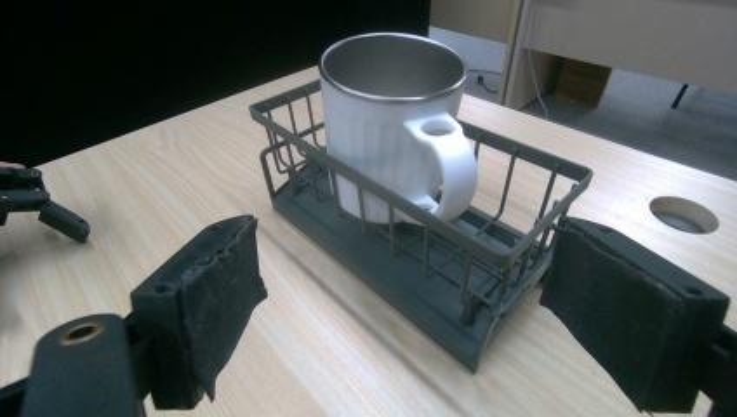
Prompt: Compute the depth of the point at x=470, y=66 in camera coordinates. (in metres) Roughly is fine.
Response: That's 2.27 m.

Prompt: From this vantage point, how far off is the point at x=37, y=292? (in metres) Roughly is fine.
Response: 0.30 m, roughly.

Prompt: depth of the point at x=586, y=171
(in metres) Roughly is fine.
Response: Approximately 0.21 m.

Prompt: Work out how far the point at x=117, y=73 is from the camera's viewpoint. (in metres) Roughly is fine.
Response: Roughly 0.75 m.

